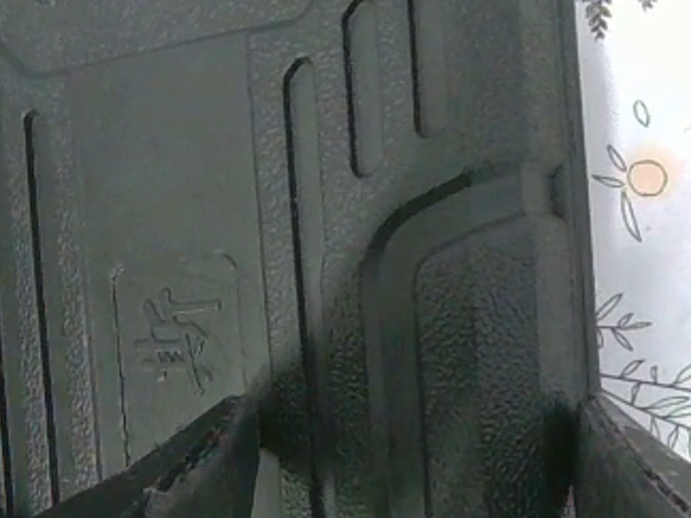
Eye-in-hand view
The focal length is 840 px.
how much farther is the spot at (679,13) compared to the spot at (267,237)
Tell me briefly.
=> by 3.2 cm
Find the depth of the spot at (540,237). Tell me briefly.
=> It's roughly 12.8 cm from the lens.
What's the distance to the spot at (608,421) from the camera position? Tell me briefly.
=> About 12.3 cm from the camera.
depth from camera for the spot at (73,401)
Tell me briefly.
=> Approximately 17.0 cm.
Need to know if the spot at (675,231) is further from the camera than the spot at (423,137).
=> yes
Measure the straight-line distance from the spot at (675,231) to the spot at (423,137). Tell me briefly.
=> They're about 7.6 cm apart.
